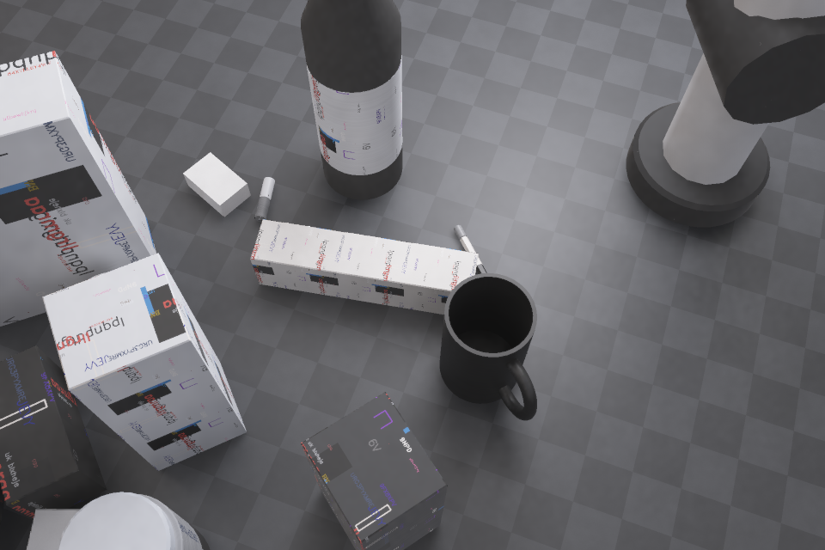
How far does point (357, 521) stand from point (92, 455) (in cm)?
25.9

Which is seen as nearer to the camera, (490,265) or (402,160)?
(490,265)

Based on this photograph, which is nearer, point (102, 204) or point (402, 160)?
point (102, 204)

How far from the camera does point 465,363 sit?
58.7 cm

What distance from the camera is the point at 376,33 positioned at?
575 millimetres

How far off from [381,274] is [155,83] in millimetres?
344

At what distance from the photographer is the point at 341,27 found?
56.5cm

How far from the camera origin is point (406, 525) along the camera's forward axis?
52.0 cm

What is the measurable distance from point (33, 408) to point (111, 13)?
1.542ft

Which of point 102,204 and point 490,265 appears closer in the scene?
point 102,204

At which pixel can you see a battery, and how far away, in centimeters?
[265, 198], 73.2 centimeters

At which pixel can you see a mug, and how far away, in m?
(489,328), 0.673 m

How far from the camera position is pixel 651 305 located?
0.69 metres

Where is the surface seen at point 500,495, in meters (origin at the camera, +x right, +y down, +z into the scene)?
(0.069, 0.172, 0.617)

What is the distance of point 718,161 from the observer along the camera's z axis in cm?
68.2

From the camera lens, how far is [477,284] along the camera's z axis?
0.60 metres

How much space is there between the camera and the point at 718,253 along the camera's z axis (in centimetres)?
72.0

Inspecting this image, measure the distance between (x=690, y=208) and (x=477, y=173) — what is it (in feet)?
0.65

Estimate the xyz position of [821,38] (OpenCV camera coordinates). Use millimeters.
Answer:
(275, -160, 534)
